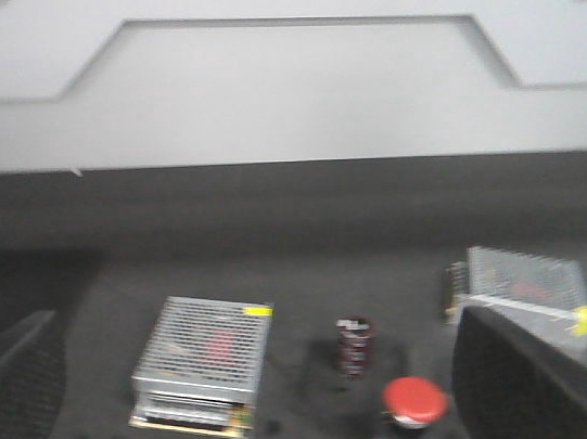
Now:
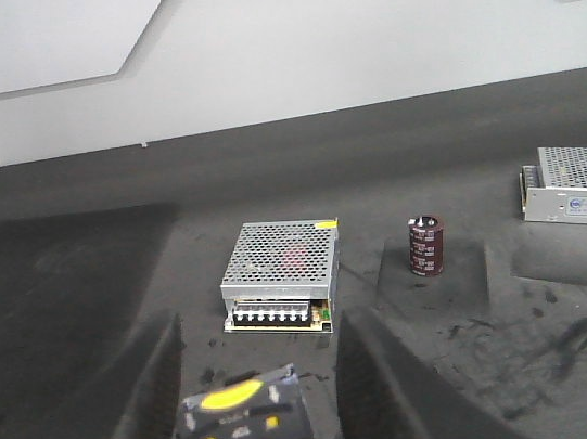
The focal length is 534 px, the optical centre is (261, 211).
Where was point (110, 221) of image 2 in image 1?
[25, 266]
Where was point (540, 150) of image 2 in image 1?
[472, 250]
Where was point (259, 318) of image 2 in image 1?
[172, 417]
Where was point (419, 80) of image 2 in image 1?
[365, 145]
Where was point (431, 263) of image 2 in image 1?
[358, 367]
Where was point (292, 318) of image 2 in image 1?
[207, 421]
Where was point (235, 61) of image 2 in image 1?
[185, 101]
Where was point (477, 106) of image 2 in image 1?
[418, 181]
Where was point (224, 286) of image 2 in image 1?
[135, 378]
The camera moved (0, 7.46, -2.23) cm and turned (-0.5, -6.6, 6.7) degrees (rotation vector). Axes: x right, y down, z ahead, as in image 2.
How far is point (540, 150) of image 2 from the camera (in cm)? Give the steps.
In image 1: (472, 250)
Lens distortion: small
Without the rotation = (472, 250) rotated by (0.5, 6.6, -6.7) degrees = (550, 217)
Disparity in y = 217 − 150 = 67 px
Pixels from centre = 217 − 211 = 6 px
Depth = (focal length × move down − pixels from centre × move ahead) / disparity = (534 × 7.46 − 6 × (-2.23)) / 67 = (3983.64 − (-13.38)) / 67 = 3997.02 / 67 = 59.7 cm
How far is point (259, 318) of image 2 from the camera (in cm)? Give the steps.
In image 1: (172, 417)
Lens distortion: small
Without the rotation = (172, 417) rotated by (0.5, 6.6, -6.7) degrees = (258, 415)
Disparity in y = 415 − 318 = 97 px
Pixels from centre = 415 − 211 = 204 px
Depth = (focal length × move down − pixels from centre × move ahead) / disparity = (534 × 7.46 − 204 × (-2.23)) / 97 = (3983.64 − (-454.92)) / 97 = 4438.56 / 97 = 45.8 cm
